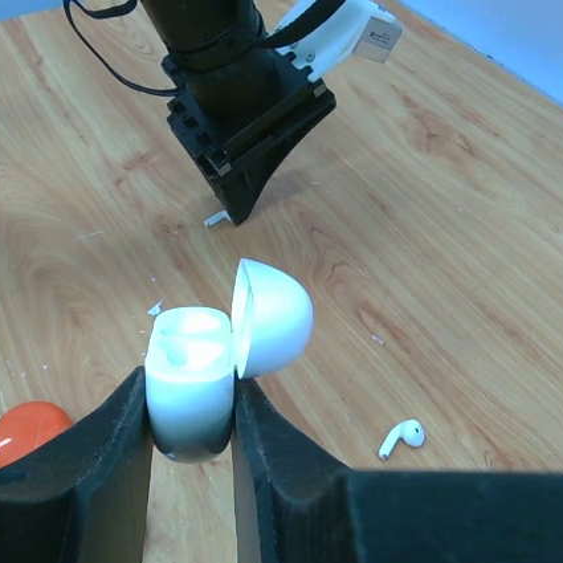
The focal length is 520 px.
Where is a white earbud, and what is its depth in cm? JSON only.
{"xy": [409, 431], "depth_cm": 31.7}
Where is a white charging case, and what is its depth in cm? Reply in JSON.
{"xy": [198, 351], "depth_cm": 11.9}
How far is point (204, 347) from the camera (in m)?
0.120
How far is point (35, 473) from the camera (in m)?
0.076
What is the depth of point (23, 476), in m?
0.074
